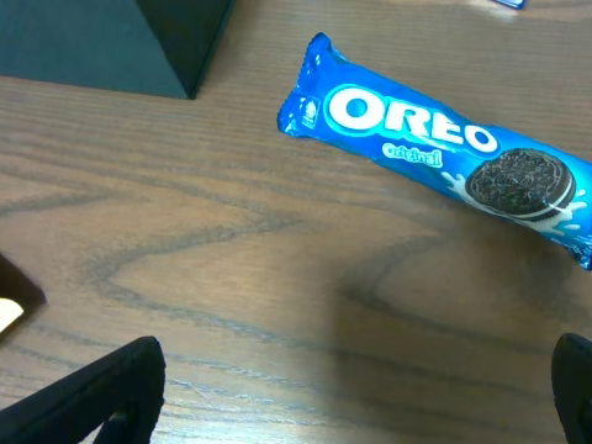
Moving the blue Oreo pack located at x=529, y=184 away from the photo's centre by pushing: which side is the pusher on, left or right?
left

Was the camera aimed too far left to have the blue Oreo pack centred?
yes

